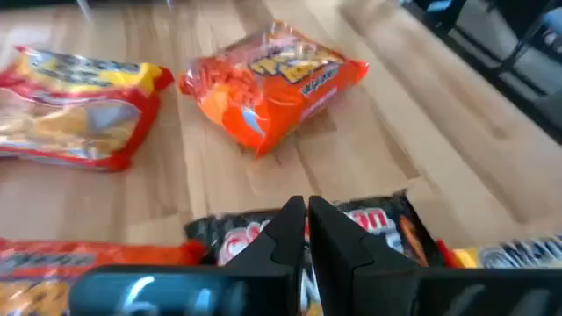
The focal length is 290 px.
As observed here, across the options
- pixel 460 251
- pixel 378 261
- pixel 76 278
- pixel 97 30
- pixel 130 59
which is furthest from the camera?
pixel 97 30

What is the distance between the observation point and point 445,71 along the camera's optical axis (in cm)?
31.3

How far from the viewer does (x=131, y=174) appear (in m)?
0.220

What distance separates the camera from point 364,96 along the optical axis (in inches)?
11.17

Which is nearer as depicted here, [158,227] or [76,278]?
[76,278]

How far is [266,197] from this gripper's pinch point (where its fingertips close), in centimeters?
10.4

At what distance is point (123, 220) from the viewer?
0.645 feet

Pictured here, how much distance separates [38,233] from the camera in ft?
0.621

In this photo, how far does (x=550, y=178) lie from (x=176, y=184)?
298 millimetres

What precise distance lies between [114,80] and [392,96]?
0.847 feet

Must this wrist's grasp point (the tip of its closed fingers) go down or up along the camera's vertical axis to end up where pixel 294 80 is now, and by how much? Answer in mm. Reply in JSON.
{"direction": "up", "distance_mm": 85}

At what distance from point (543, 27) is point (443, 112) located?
2132 millimetres

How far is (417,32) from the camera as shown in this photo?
0.364 meters

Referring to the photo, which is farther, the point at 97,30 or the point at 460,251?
the point at 97,30

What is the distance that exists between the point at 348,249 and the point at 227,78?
0.643 feet

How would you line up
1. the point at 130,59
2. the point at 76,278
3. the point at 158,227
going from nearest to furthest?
the point at 76,278 < the point at 158,227 < the point at 130,59

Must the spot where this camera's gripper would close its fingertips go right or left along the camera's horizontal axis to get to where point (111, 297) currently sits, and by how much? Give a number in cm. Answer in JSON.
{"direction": "left", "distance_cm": 3.2}

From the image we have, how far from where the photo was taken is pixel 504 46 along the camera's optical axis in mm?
1929

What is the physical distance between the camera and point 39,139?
20.0 centimetres

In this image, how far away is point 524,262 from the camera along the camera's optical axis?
0.519 feet

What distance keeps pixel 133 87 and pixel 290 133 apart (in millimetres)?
139

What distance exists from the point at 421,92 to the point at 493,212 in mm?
136

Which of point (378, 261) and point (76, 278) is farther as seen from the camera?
point (76, 278)

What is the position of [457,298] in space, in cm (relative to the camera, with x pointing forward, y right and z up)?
(3.6, 2.3, -1.8)

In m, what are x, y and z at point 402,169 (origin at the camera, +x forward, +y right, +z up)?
(0.230, 0.097, -0.008)

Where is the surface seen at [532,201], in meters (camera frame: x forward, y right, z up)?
(0.215, 0.191, -0.031)

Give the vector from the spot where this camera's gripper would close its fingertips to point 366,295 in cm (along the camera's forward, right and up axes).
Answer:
(-5.6, 0.6, -0.7)
